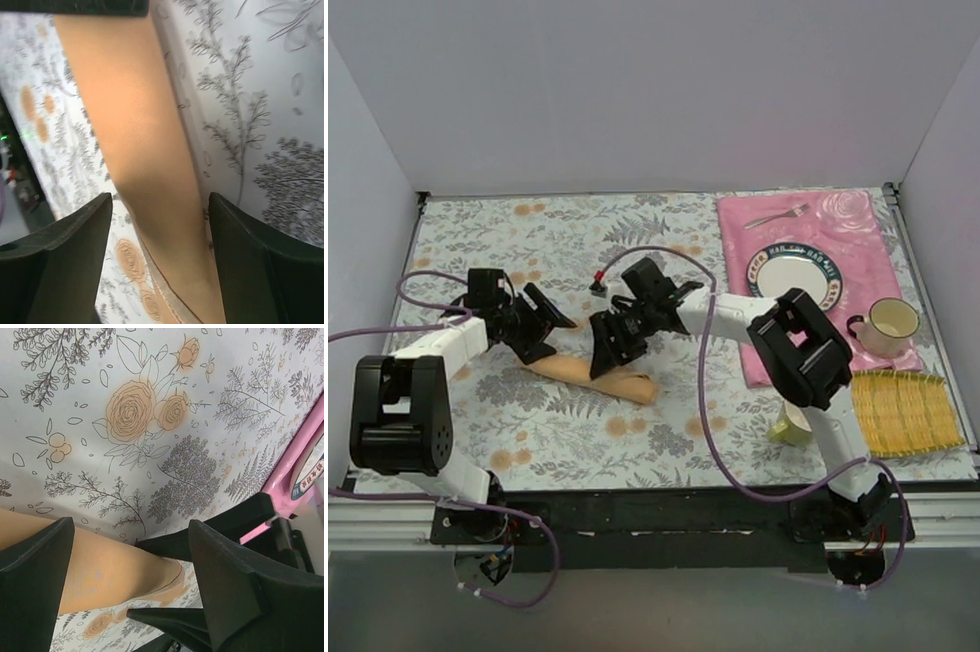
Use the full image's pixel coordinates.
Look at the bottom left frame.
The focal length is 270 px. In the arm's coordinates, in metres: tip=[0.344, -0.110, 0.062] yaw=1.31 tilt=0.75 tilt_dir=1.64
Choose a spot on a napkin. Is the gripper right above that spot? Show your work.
Napkin: at (104, 574)
Spot straight below the gripper: (86, 489)
Gap right in the image ≈ -0.014 m (as if seen from straight overhead; perspective puts the point's pixel right of the landing spot)
Gap up in the image ≈ -0.045 m
Image right, in the arm's axes = (cos(yaw), sin(yaw)) = (cos(1.31), sin(1.31)) = (0.258, 0.966)
Image up, in the arm's axes = (-sin(yaw), cos(yaw)) = (-0.966, 0.258)
Move = gap right × image right + gap up × image up = -0.014 × (0.258, 0.966) + (-0.045) × (-0.966, 0.258) = (0.040, -0.025) m
Goal = tip + move = (0.344, -0.110) + (0.040, -0.025) = (0.384, -0.135) m
Length of the move = √(0.040² + (-0.025)²) = 0.047 m
Lined up (within 0.02 m)? 0.047 ≥ 0.02, so no
